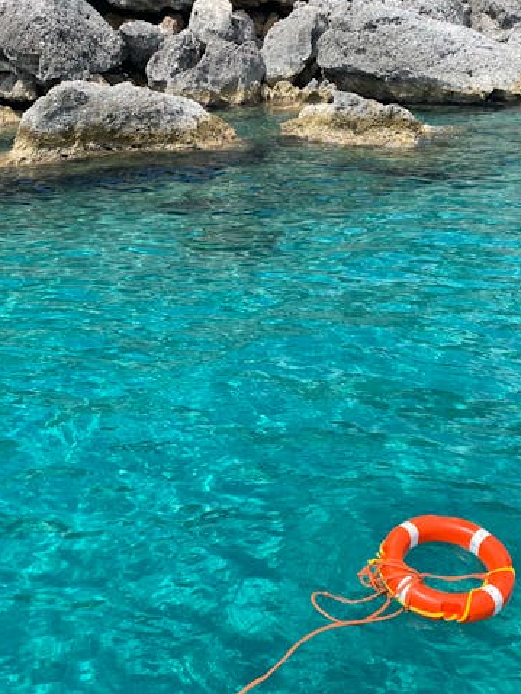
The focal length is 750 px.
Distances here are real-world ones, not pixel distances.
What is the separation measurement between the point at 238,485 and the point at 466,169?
10560mm

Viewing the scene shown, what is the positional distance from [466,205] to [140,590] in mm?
9022

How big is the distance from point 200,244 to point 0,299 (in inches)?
114

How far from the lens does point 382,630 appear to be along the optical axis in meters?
3.74

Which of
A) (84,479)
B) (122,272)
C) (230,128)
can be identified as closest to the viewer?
(84,479)

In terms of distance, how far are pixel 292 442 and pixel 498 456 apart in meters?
1.43

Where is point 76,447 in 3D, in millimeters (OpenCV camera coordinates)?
(-1323, 725, 5406)

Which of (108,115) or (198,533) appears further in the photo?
(108,115)

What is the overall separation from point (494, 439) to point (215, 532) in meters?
2.13

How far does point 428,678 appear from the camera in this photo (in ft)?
11.3

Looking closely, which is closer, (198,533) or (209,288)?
(198,533)

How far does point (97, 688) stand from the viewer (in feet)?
11.4

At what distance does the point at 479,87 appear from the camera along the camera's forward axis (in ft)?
69.6

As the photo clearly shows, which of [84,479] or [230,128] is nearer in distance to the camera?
[84,479]

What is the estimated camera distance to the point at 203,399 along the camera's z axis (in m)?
6.01

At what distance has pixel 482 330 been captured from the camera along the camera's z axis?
23.1ft

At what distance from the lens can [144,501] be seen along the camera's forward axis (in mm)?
4800

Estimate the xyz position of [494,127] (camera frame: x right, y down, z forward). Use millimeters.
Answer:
(5593, -5260, 17874)

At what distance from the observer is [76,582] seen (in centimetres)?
413

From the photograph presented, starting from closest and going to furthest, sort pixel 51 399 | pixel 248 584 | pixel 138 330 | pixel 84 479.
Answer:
pixel 248 584
pixel 84 479
pixel 51 399
pixel 138 330

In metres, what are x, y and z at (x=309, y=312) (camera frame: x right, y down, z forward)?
(0.51, -0.35, 7.66)

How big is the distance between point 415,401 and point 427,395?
14 cm

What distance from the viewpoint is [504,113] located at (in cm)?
1968
